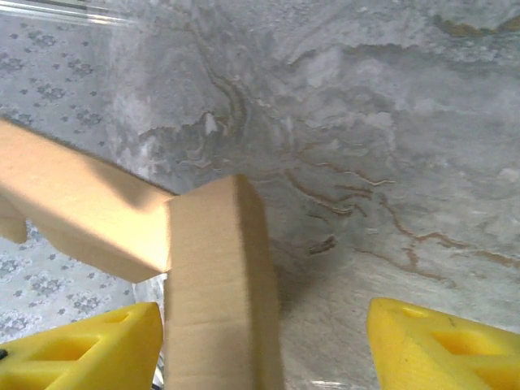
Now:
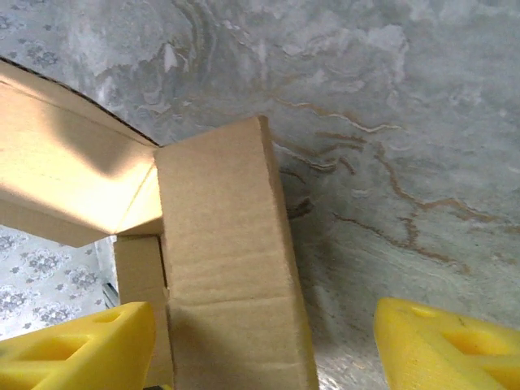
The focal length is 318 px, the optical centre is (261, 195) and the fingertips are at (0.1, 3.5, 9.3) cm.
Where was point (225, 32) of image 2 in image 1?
[258, 108]
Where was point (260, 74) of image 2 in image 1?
[288, 140]
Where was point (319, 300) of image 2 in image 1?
[347, 319]
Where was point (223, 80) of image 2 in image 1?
[257, 144]
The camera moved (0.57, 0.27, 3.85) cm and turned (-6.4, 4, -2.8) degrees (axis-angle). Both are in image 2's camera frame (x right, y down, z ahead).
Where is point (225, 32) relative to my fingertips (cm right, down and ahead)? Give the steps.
Same point in image 1: (258, 108)
Lens distortion: small
With the camera's turn undone = (258, 108) rotated by (6.4, -4, 2.8) degrees = (241, 68)
Shift in y = 68 - 32 = 36 px
Pixels from centre = 68 - 195 = -127 px
Depth = (focal length × move down - pixels from centre × move ahead) / shift = (318 × 0.27 - (-127) × 3.85) / 36 = (85.86 - (-488.95)) / 36 = 574.81 / 36 = 16.0 cm
Right of the camera = (x - centre x) × depth / focal length = (225 - 261) × 16.0 / 318 = -1.8 cm
Down from the camera = (y - centre y) × depth / focal length = (32 - 195) × 16.0 / 318 = -8.2 cm
Offset = (right, down, depth) - fingertips = (-1.8, -8.2, 16.0) - (0.1, 3.5, 9.3) = (-1.9, -11.7, 6.7) cm
If I closed now, would that point be between the fingertips? no
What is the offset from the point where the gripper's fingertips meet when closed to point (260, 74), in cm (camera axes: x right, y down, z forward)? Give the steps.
Same point in image 1: (288, 140)
Lens distortion: small
With the camera's turn undone = (288, 140) rotated by (6.4, -4, 2.8) degrees = (270, 104)
Shift in y = 104 - 74 = 30 px
Pixels from centre = 104 - 195 = -91 px
Depth = (focal length × move down - pixels from centre × move ahead) / shift = (318 × 0.27 - (-91) × 3.85) / 30 = (85.86 - (-350.35)) / 30 = 436.21 / 30 = 14.5 cm
Right of the camera = (x - centre x) × depth / focal length = (260 - 261) × 14.5 / 318 = 0.0 cm
Down from the camera = (y - centre y) × depth / focal length = (74 - 195) × 14.5 / 318 = -5.5 cm
Offset = (right, down, depth) - fingertips = (0.0, -5.5, 14.5) - (0.1, 3.5, 9.3) = (-0.1, -9.0, 5.2) cm
If I closed now, would that point be between the fingertips? no
